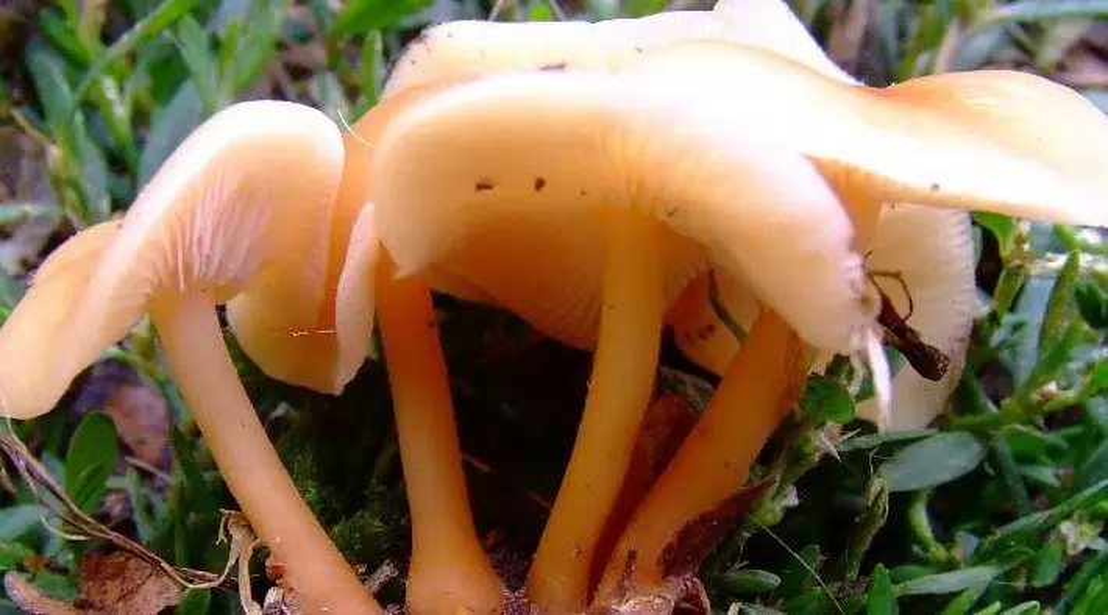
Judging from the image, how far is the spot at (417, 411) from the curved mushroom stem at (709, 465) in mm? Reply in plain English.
Going straight from the spot at (417, 411) to the curved mushroom stem at (709, 465) covers 28 mm.
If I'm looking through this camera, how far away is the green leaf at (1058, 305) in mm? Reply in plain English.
The estimated depth of the green leaf at (1058, 305) from the camera is 166 mm.
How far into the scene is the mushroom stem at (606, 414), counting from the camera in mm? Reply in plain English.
In this image, the depth of the mushroom stem at (606, 414) is roughly 147 mm.
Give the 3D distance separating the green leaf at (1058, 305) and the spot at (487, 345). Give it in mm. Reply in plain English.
The segment joining the green leaf at (1058, 305) and the spot at (487, 345) has a length of 62 mm.
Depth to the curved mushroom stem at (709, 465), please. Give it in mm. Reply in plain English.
By my estimate, the curved mushroom stem at (709, 465) is 148 mm from the camera.
